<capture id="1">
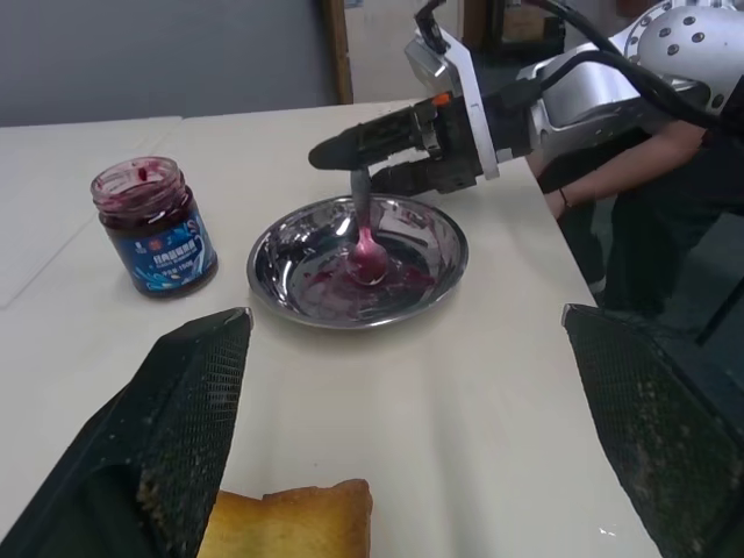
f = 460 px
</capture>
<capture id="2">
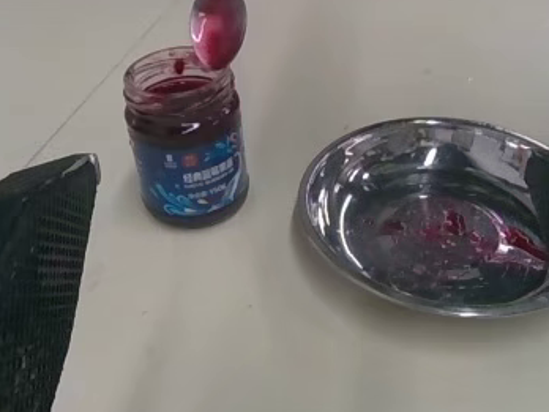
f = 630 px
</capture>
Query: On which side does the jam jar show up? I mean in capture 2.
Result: left
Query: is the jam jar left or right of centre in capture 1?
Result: left
